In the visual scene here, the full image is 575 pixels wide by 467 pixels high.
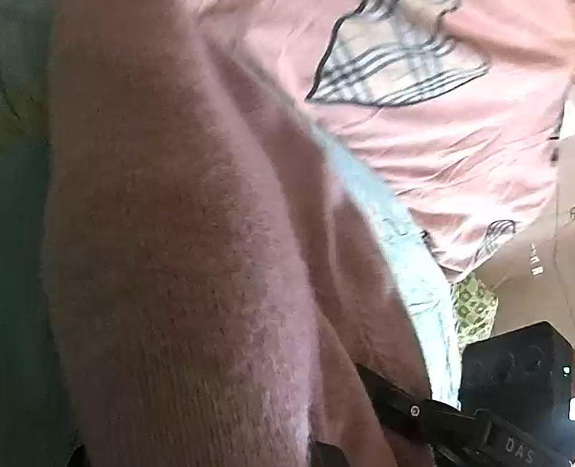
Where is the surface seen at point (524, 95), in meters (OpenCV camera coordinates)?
(0.296, -0.177, 0.467)

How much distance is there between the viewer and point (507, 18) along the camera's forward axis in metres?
0.338

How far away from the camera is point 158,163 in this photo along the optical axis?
3.36 inches

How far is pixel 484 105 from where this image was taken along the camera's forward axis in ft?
1.478

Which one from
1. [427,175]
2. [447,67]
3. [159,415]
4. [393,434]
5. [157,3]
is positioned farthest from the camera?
[427,175]

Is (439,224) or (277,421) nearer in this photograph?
(277,421)

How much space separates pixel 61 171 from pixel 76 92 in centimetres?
2.3

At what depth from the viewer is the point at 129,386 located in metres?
0.069

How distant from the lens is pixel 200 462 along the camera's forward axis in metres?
0.066

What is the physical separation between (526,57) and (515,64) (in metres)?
0.018

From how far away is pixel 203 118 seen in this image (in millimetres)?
95

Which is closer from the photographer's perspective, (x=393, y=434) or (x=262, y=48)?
(x=393, y=434)

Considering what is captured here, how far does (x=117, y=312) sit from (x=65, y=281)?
12 mm

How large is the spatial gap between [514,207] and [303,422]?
2.434ft

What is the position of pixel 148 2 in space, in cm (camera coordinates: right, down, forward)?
(-3.5, -6.5, 10.5)

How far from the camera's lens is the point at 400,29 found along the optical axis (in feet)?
1.036

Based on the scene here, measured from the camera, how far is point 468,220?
0.639 meters

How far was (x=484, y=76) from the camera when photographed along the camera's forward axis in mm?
402

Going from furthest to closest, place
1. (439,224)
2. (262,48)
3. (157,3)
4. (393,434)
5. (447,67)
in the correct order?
(439,224) > (447,67) > (262,48) > (393,434) > (157,3)

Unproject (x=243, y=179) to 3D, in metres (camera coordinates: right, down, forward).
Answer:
(-0.009, -0.012, 0.093)

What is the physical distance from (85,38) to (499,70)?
1.416 feet

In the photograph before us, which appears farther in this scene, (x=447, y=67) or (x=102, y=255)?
(x=447, y=67)
